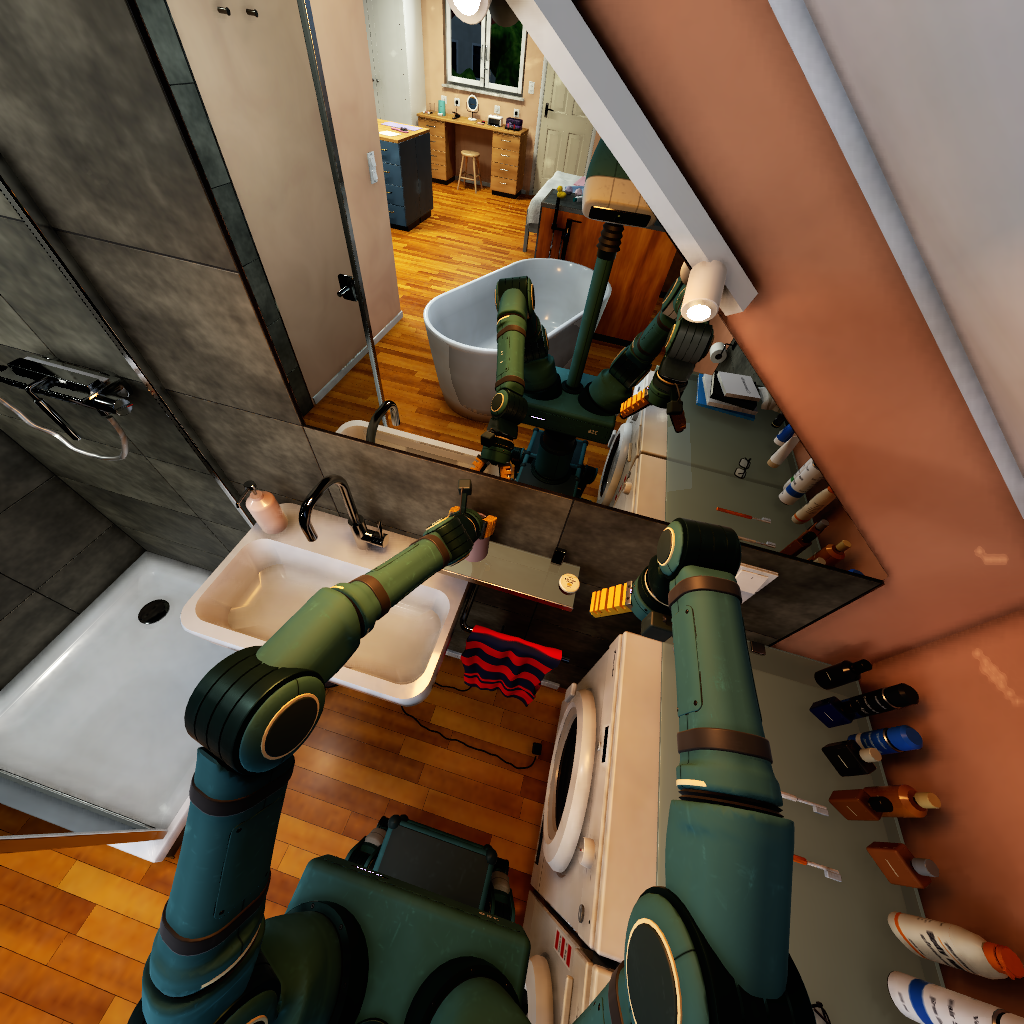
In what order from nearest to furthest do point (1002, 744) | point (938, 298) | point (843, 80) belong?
1. point (843, 80)
2. point (938, 298)
3. point (1002, 744)

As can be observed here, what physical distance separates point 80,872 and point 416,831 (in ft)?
3.939

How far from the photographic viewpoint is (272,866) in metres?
1.290

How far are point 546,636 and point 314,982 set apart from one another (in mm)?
944

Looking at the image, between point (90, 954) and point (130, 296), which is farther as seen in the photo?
point (90, 954)

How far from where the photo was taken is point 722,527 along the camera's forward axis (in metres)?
0.420

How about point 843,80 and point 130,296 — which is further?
point 130,296

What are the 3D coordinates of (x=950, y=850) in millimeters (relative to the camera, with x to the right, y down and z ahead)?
(805, 621, 711)

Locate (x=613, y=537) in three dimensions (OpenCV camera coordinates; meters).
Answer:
(0.220, 0.055, 0.841)

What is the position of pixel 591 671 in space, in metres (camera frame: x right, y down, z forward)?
(0.261, 0.524, 1.273)

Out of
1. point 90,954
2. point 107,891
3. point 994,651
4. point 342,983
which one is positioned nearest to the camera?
point 342,983

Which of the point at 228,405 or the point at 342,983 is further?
the point at 228,405

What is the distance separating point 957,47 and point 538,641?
4.592 ft

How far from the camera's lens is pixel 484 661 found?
3.460 ft

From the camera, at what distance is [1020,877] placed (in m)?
0.615

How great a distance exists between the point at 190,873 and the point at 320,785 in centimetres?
132.8

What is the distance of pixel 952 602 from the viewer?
737 millimetres

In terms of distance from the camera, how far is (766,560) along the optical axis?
30.29 inches

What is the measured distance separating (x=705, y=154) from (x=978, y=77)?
0.897 feet

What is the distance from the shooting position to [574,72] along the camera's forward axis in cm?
33.9

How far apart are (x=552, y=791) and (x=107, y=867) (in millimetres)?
1458

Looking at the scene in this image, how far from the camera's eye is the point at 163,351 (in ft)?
2.540

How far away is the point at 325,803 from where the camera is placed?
1402 millimetres
